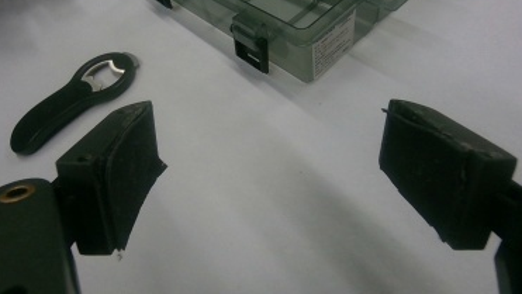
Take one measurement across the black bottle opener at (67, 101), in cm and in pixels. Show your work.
Real size ≈ 9.7 cm
Edges: (10, 141), (134, 57)
Apparent size = √((134 - 10)² + (141 - 57)²) = 150 px
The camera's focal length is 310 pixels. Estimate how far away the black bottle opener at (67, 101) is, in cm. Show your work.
Distance from the camera = focal length × real size / apparent size = 310 × 9.7 / 150 = 20.0 cm
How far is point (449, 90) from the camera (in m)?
0.158
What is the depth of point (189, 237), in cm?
14.0
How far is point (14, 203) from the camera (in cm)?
6.3
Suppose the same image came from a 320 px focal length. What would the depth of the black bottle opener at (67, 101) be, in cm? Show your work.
Distance from the camera = focal length × real size / apparent size = 320 × 9.7 / 150 = 20.7 cm
